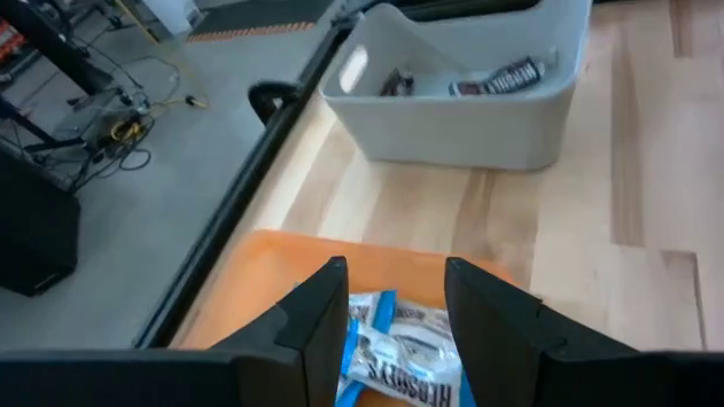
the surface at x=324, y=377 z-depth:
7.4 cm
proximity winner the orange tray seen at x=269, y=273 vs the blue-and-white candy seen at x=397, y=364:
the blue-and-white candy
camera depth of the surface at x=152, y=126:
250.6 cm
